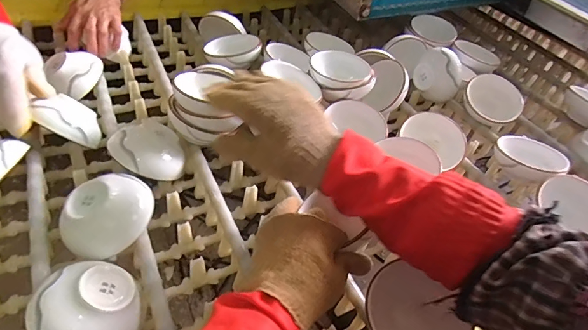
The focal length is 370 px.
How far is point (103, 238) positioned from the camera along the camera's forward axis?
0.453m

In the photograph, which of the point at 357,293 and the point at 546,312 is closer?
the point at 546,312

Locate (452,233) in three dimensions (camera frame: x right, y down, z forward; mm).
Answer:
(146, 63, 337)

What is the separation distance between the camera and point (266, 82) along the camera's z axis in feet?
1.368

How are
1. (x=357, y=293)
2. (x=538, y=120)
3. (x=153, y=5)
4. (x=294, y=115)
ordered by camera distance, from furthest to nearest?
(x=153, y=5)
(x=538, y=120)
(x=357, y=293)
(x=294, y=115)

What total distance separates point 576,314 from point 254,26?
0.855m

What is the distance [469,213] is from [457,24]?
83.0cm

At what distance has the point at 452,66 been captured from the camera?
2.244 feet

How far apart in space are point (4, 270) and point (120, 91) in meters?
0.354

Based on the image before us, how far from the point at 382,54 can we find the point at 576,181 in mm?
369

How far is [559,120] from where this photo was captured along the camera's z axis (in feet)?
2.410

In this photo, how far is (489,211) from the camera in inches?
13.03

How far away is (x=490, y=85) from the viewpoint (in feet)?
2.269

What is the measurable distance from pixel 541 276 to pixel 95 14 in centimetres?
77.7

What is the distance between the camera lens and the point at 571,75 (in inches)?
32.47

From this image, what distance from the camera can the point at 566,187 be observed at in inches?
21.13

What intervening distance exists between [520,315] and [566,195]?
0.358 m

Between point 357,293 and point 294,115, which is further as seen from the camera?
point 357,293

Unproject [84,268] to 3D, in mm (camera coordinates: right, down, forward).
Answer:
(-220, 109, 410)

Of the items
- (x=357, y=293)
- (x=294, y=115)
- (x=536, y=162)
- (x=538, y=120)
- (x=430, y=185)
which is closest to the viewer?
(x=430, y=185)

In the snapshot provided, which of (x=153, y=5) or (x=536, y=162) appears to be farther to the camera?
(x=153, y=5)

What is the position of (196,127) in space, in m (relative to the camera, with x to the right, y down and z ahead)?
(-0.137, -0.053, 0.532)

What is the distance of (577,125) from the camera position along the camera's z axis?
715 millimetres
